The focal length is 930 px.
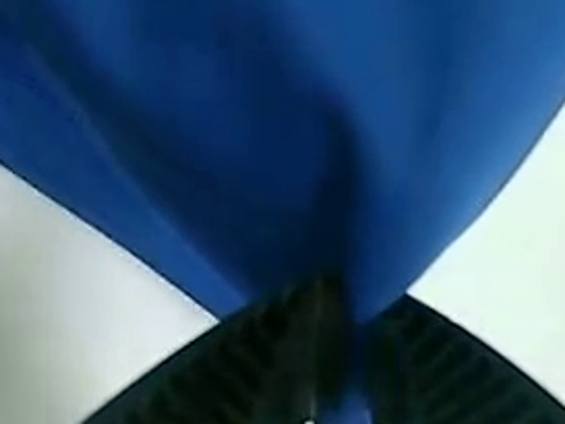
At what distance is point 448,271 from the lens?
192 millimetres

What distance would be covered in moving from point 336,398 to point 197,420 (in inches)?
1.28

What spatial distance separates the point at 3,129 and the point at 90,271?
32mm

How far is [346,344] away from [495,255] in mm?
68

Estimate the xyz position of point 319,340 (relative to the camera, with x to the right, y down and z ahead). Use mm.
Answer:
(5, 17, 127)

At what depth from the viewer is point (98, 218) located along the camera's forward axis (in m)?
0.187

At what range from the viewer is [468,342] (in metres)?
0.116

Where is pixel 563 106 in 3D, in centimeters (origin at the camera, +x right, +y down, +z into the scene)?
(5.7, -2.1, 18.3)

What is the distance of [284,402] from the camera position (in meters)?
0.114

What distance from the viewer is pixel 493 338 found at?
0.196 m

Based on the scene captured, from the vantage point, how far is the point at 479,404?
0.338ft

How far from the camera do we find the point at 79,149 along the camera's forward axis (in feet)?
0.601

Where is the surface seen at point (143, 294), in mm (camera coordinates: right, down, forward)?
(-28, 17, 194)

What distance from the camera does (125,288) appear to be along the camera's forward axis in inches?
7.62

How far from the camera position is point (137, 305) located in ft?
0.638
